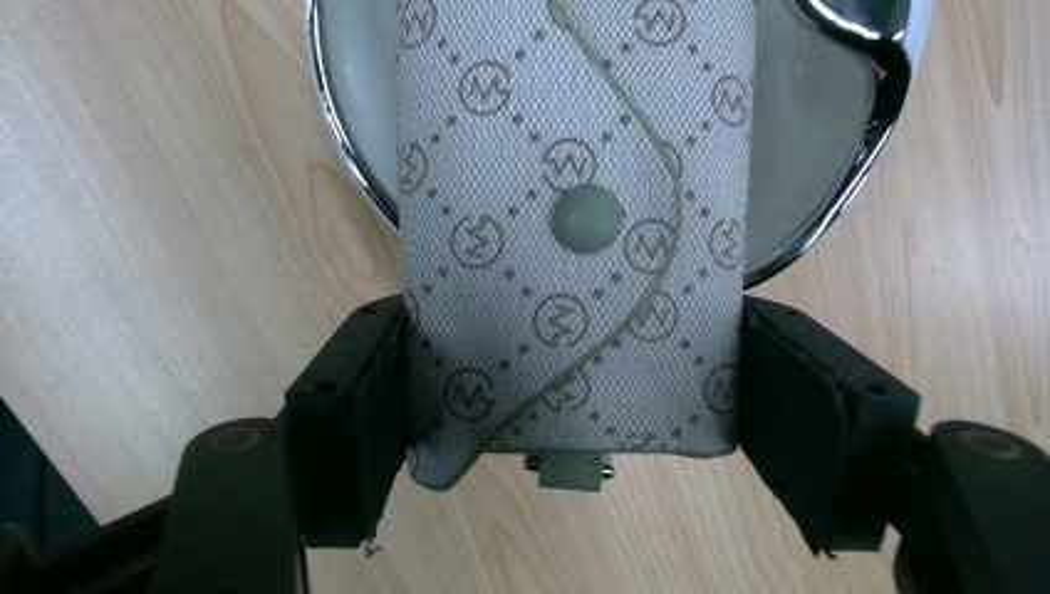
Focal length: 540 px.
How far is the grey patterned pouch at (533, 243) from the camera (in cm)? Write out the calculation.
Physical size ≈ 5.3 cm
Endpoints: (407, 243), (741, 243)
Apparent size = 741 - 407 = 334 px
Depth = focal length * physical size / apparent size = 540 * 5.3 / 334 = 8.6 cm
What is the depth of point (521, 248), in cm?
8.4
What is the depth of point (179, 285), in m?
0.19
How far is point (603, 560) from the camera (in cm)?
25.1
